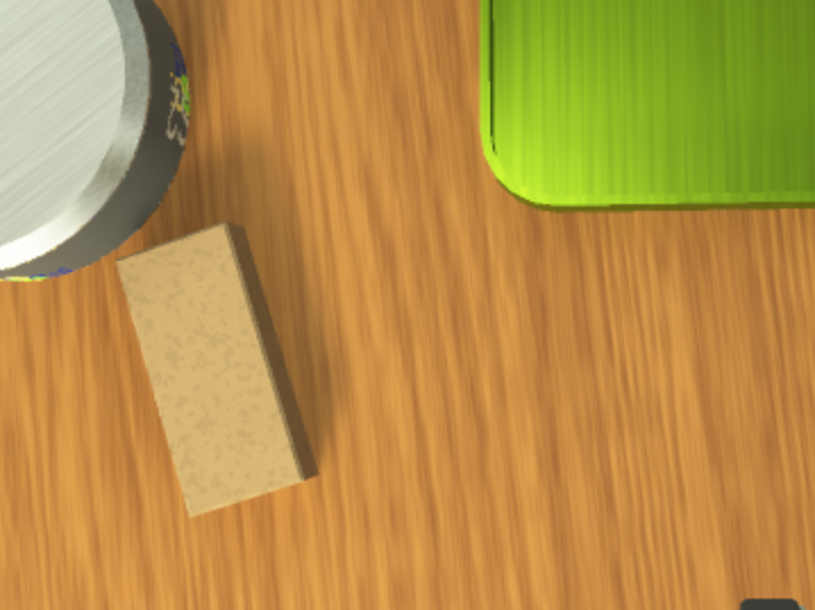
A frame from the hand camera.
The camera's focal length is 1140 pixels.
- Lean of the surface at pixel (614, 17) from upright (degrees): 90
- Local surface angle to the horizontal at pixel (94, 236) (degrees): 90
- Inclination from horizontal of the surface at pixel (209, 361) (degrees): 0
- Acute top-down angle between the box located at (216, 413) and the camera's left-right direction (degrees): 72
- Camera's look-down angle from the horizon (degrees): 81
